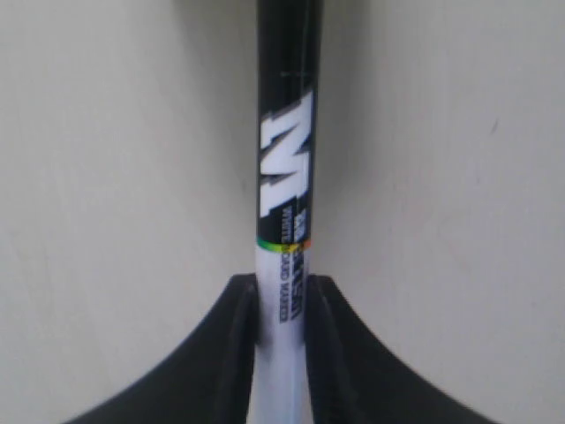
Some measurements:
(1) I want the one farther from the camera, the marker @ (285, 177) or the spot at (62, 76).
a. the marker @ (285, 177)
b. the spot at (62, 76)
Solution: b. the spot at (62, 76)
